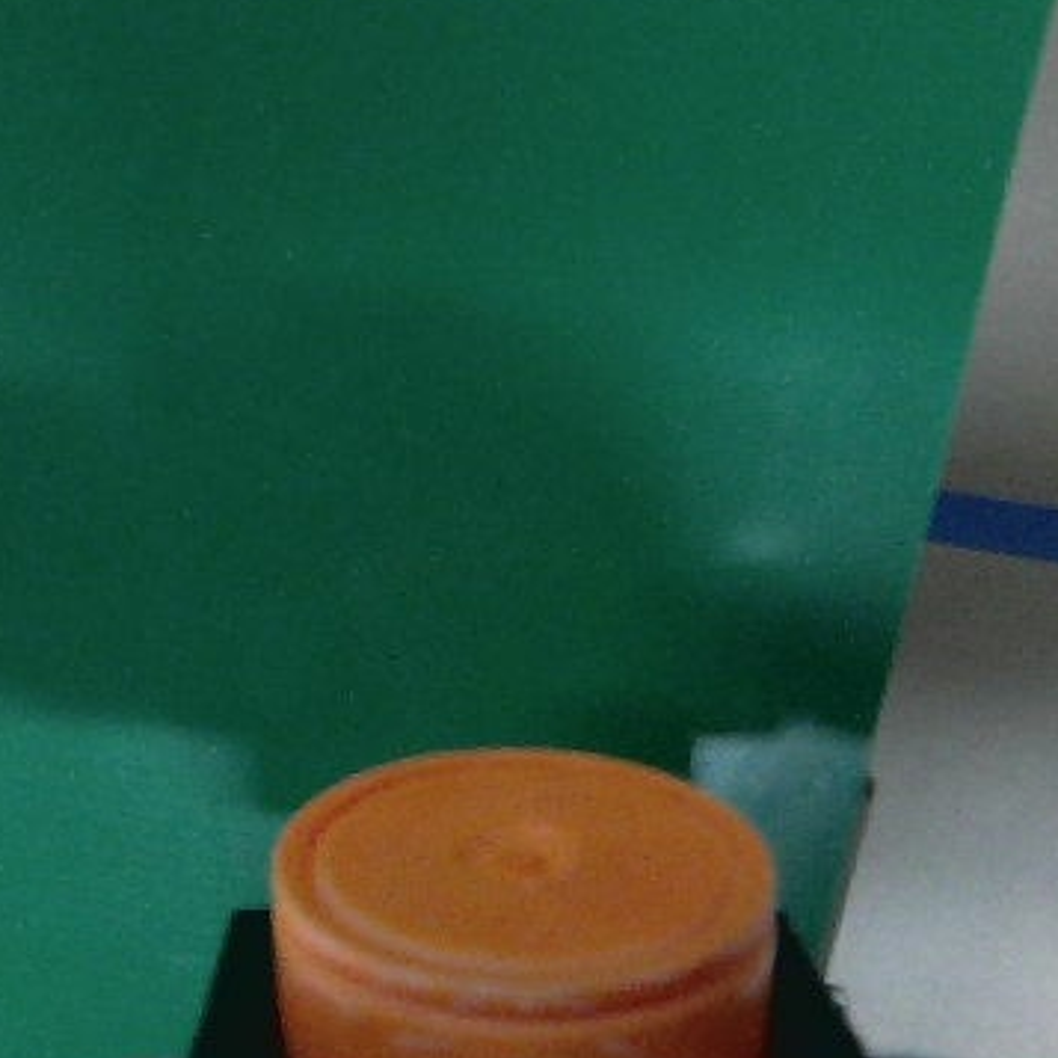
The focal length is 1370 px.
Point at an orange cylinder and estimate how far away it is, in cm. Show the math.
Pixel: (529, 935)
Endpoints: (277, 969), (769, 969)
Apparent span = 769 - 277 = 492 px
Real span ≈ 4.4 cm
Depth = focal length × real span / apparent span = 1370 × 4.4 / 492 = 12.3 cm
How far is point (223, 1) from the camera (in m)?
0.17
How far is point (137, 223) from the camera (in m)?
0.17
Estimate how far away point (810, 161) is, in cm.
16.7
